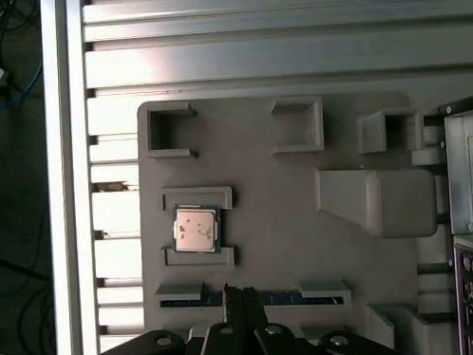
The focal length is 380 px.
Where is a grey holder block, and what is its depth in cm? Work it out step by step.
Pixel: (389, 202)
Edge pixels: (375, 171), (376, 237)
Size in the image = √((376 - 375)² + (237 - 171)²) = 66 px
Physical size ≈ 2.8 cm
Depth = focal length × physical size / size in the image = 380 × 2.8 / 66 = 16.1 cm
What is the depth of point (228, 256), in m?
0.291
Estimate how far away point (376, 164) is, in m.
0.297
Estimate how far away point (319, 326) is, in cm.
29.7
